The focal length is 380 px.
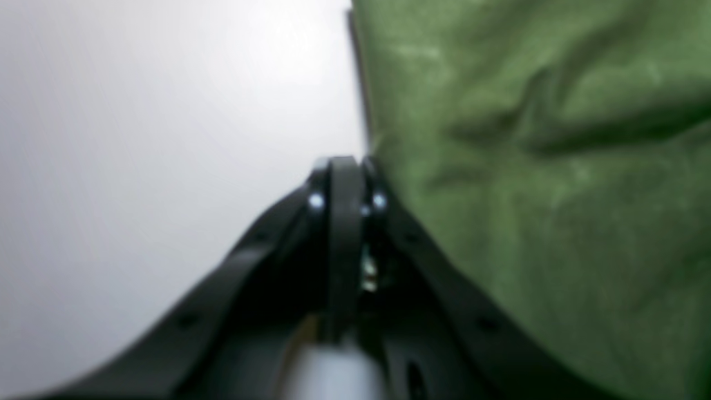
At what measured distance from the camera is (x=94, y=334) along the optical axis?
102 millimetres

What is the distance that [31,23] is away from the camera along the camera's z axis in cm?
10.6

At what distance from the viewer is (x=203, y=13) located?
110 mm

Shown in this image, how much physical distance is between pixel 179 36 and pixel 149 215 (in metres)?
0.054

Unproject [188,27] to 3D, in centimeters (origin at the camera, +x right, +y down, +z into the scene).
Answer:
(-5.0, -5.1, 11.0)

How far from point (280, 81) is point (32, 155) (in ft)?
0.246

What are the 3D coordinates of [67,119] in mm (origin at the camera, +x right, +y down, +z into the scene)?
(-84, -23, 105)

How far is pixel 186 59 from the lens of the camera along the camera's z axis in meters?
0.109

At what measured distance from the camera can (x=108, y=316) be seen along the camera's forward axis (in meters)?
0.103

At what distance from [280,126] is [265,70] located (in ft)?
0.057

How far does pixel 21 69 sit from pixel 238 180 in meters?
0.072

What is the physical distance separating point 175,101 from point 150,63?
14 millimetres

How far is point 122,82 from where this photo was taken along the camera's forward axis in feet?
0.352

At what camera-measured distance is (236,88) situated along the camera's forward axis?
0.110 meters

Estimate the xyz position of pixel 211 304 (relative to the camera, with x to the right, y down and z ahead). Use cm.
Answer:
(-2.5, 1.8, 6.3)

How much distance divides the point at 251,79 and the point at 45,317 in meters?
0.090

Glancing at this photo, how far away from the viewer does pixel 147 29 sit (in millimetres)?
109

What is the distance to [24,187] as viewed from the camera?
10.3 centimetres
